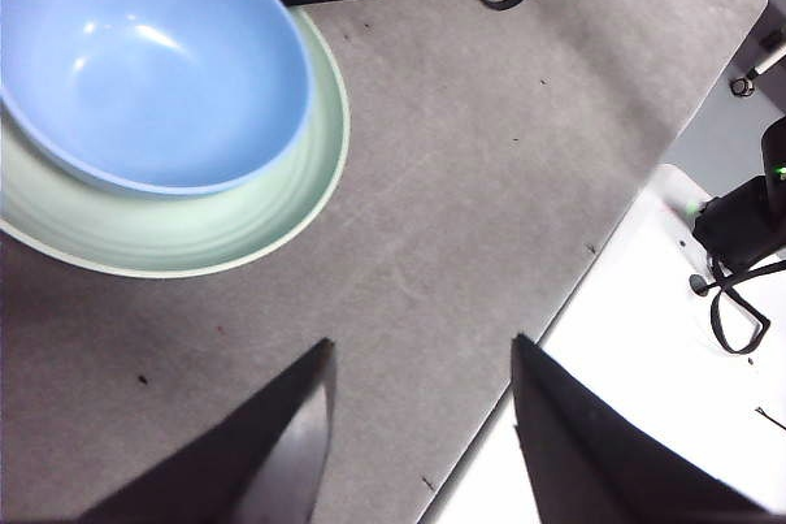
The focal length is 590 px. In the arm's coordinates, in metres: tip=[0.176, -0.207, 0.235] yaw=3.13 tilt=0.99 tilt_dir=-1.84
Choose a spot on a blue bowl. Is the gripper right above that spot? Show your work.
Blue bowl: pixel (143, 57)
Where the gripper would land: (270, 498)
Gap right in the image ≈ -0.107 m
Gap up in the image ≈ 0.210 m
Image right, in the arm's axes = (cos(yaw), sin(yaw)) = (cos(3.13), sin(3.13)) = (-1.000, 0.012)
Image up, in the arm's axes = (-sin(yaw), cos(yaw)) = (-0.012, -1.000)
Move = gap right × image right + gap up × image up = -0.107 × (-1.000, 0.012) + 0.210 × (-0.012, -1.000) = (0.104, -0.211) m
Goal = tip + move = (0.176, -0.207) + (0.104, -0.211) = (0.280, -0.418) m
Length of the move = √(0.104² + (-0.211)²) = 0.235 m
Lined up (within 0.02 m)? 0.235 ≥ 0.02, so no
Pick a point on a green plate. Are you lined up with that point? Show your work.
Green plate: pixel (169, 233)
Where the gripper would land: (270, 498)
Gap right in the image ≈ -0.073 m
Gap up in the image ≈ 0.117 m
Image right, in the arm's axes = (cos(yaw), sin(yaw)) = (cos(3.13), sin(3.13)) = (-1.000, 0.012)
Image up, in the arm's axes = (-sin(yaw), cos(yaw)) = (-0.012, -1.000)
Move = gap right × image right + gap up × image up = -0.073 × (-1.000, 0.012) + 0.117 × (-0.012, -1.000) = (0.072, -0.118) m
Goal = tip + move = (0.176, -0.207) + (0.072, -0.118) = (0.248, -0.325) m
Length of the move = √(0.072² + (-0.118)²) = 0.138 m
Lined up (within 0.02 m)? 0.138 ≥ 0.02, so no
